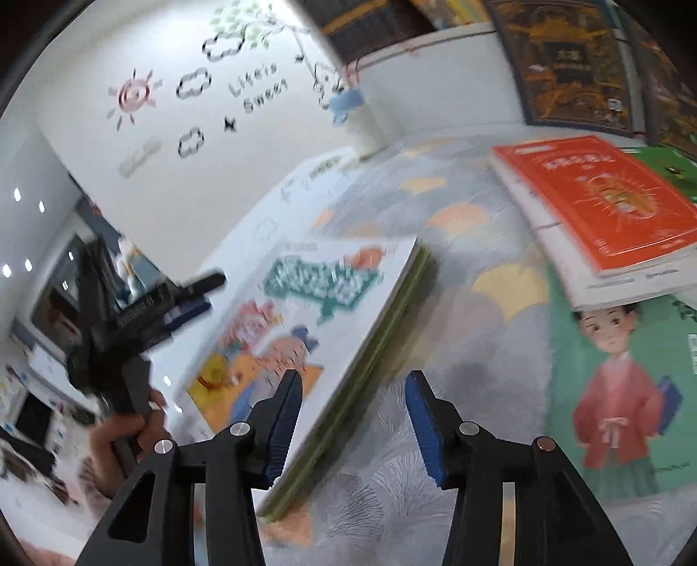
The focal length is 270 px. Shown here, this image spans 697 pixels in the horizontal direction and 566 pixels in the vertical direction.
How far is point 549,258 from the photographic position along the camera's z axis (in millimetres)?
148

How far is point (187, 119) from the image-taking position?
98.4cm

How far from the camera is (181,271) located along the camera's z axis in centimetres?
123.3

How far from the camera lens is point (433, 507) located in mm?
100

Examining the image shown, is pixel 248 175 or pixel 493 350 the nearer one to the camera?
pixel 493 350

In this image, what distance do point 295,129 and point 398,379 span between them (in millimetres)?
1844

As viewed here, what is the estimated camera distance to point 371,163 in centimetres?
42.5

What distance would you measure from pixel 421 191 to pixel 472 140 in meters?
0.169

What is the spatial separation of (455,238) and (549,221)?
0.080 meters

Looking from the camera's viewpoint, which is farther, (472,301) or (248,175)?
(248,175)

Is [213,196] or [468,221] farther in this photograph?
[213,196]

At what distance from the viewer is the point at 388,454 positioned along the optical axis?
0.130 m

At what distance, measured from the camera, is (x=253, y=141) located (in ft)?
4.262

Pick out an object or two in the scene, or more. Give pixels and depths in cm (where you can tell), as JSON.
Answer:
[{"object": "cartoon book", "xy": [304, 314], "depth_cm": 19.3}, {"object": "patterned mat", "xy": [435, 513], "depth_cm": 9.8}, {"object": "green book", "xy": [618, 392]}, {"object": "orange book", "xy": [605, 204]}]

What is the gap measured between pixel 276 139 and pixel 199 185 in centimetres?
57.8

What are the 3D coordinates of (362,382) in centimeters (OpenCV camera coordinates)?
(0.6, 4.6, 16.2)

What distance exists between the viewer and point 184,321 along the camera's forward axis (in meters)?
0.265

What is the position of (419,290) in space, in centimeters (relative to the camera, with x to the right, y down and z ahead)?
(4.9, -1.3, 19.0)
